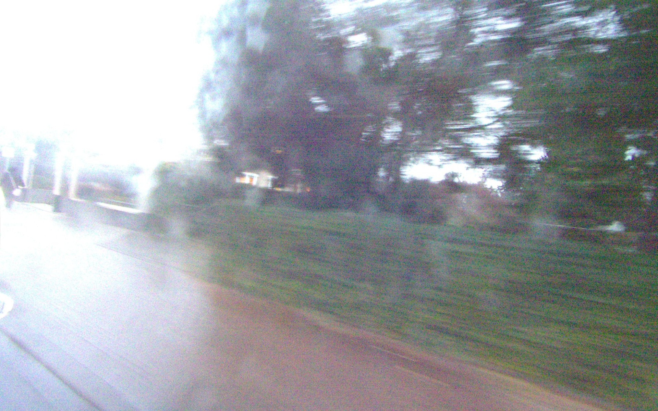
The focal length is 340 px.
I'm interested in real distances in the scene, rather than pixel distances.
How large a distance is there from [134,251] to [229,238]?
3.30 metres

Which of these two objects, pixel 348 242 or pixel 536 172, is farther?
pixel 348 242

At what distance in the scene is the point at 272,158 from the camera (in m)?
9.90

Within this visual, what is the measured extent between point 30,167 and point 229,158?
14224 mm

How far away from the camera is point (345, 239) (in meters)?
4.13

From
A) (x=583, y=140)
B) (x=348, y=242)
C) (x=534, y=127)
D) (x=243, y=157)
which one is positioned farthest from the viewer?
(x=243, y=157)

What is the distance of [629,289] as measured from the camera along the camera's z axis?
9.27 ft

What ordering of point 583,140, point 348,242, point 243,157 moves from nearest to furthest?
point 583,140
point 348,242
point 243,157

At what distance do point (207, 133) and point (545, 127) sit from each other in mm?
4401

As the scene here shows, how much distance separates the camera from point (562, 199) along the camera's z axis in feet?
24.8

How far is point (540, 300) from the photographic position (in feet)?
10.4

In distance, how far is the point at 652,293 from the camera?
2744mm

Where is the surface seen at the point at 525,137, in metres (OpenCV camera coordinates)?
(1.63, -0.62, 2.82)

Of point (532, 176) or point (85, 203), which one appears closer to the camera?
point (532, 176)

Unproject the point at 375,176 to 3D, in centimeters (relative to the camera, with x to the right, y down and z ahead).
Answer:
(71, -59, 541)

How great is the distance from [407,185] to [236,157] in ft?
14.4

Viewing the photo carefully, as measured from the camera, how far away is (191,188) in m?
11.2

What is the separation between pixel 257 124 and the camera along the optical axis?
18.4ft

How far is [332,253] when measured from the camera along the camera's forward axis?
4.15 metres

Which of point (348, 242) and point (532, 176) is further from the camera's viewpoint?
point (348, 242)

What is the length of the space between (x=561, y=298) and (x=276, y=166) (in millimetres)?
8174

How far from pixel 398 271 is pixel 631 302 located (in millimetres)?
1994

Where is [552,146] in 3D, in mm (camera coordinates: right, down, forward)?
(1734, -511, 2638)
